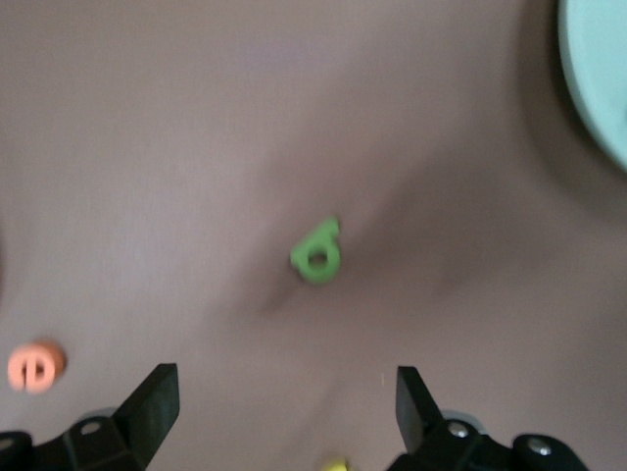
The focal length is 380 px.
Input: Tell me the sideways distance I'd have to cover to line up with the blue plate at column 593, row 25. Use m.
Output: 0.155 metres right
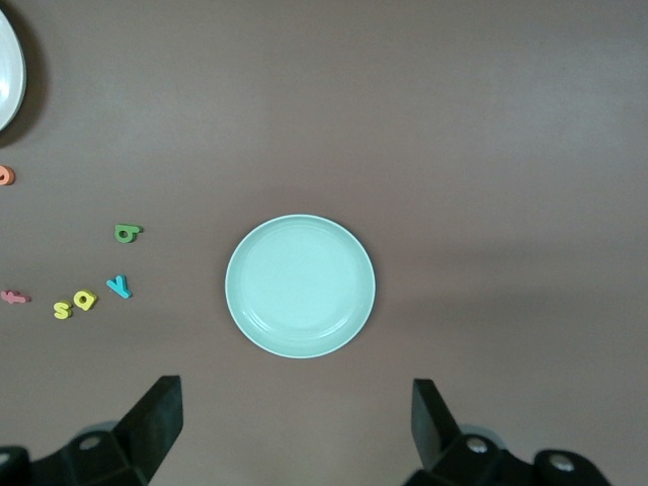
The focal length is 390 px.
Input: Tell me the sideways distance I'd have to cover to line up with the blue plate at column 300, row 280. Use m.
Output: 0.022 metres left
